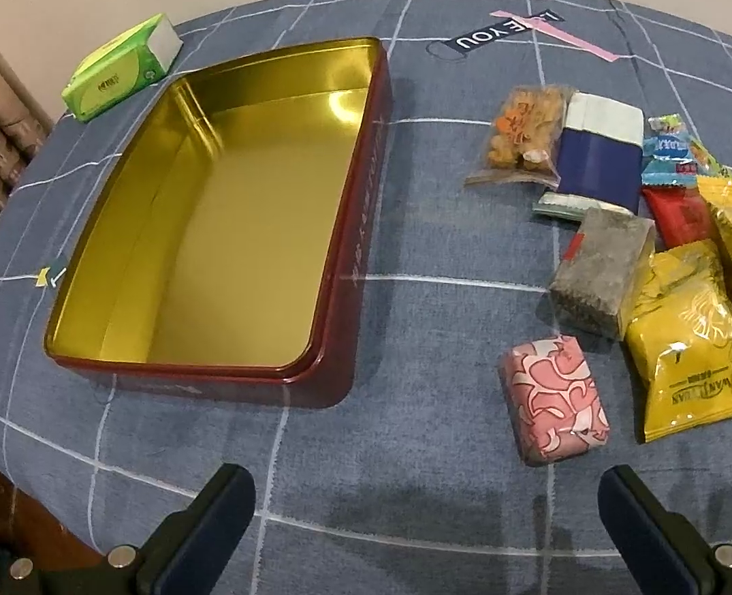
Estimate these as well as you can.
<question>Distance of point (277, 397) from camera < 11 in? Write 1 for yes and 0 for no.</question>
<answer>1</answer>
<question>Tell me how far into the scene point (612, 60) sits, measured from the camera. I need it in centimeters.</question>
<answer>Point (612, 60) appears at a camera distance of 27.6 cm.</answer>
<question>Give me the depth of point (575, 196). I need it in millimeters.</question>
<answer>Point (575, 196) lies at roughly 199 mm from the camera.</answer>
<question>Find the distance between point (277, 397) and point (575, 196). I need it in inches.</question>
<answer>From point (277, 397) to point (575, 196) it is 7.1 in.</answer>
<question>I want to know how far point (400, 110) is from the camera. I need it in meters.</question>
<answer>From where the picture was taken, point (400, 110) is about 0.278 m away.</answer>
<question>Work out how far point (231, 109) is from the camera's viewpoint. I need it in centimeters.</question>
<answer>The distance between the lens and point (231, 109) is 31.6 cm.</answer>
